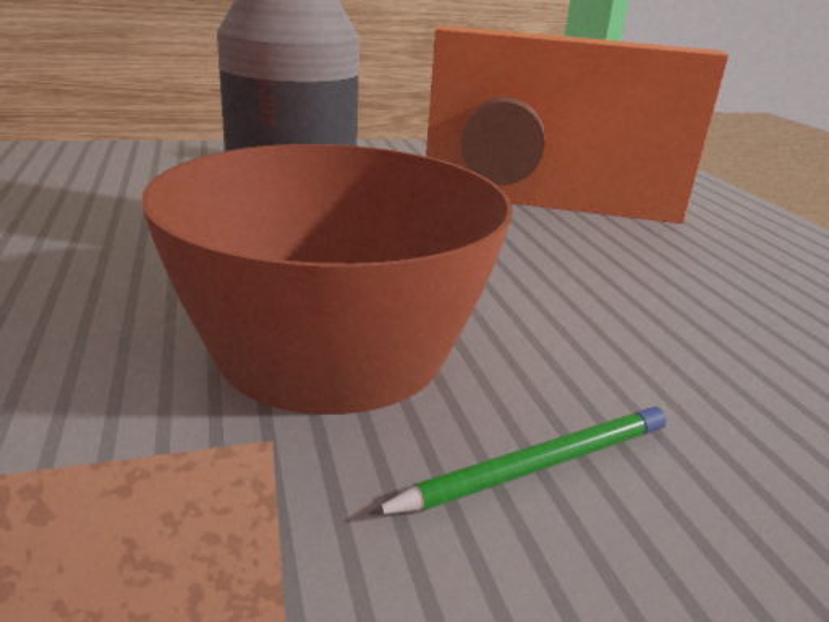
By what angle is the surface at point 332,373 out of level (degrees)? 71
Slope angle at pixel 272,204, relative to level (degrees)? 74
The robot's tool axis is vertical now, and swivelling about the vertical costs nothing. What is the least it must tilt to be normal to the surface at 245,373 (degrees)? 70
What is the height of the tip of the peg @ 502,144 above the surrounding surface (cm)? 1.7
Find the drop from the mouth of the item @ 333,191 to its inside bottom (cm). 5.6
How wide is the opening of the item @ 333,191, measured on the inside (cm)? 12.4
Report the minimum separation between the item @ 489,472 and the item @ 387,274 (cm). 3.9
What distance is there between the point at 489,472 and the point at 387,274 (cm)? 6.6
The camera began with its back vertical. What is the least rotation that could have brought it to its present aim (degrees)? 28
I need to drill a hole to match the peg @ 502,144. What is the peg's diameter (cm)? 5.0
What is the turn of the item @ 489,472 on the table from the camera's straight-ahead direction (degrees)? 60
